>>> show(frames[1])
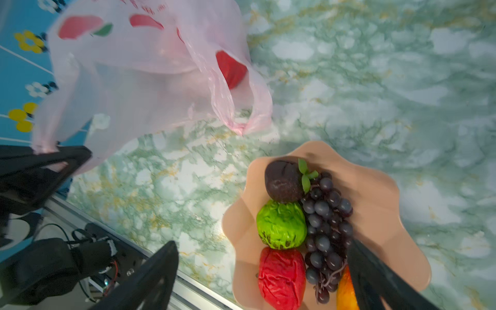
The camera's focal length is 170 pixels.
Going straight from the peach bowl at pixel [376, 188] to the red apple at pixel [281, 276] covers 0.157 meters.
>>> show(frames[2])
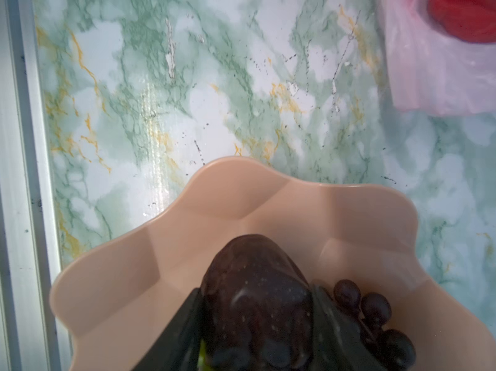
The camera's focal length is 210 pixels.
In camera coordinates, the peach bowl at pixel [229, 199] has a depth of 0.127 meters.
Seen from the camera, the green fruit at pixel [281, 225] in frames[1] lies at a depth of 0.224 meters.
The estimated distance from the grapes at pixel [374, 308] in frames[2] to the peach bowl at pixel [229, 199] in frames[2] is 0.118 meters.
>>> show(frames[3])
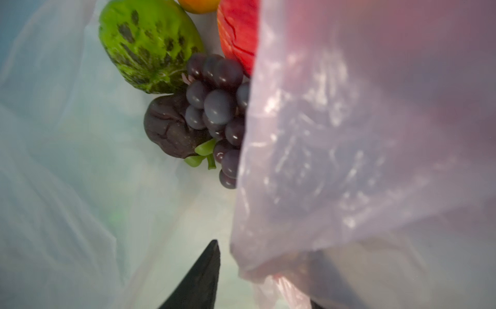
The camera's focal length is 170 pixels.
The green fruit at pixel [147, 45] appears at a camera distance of 0.119 meters.
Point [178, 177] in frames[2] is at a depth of 0.174 meters.
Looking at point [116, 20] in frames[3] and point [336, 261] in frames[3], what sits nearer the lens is point [116, 20] in frames[3].
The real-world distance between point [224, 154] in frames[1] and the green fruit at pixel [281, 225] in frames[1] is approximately 0.187 meters.
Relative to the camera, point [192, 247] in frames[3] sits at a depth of 0.222 meters.
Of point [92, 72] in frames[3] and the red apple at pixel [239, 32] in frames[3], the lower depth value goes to the red apple at pixel [239, 32] in frames[3].
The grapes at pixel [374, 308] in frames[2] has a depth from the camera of 0.137 meters.
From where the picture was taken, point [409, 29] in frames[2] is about 0.098 meters away.
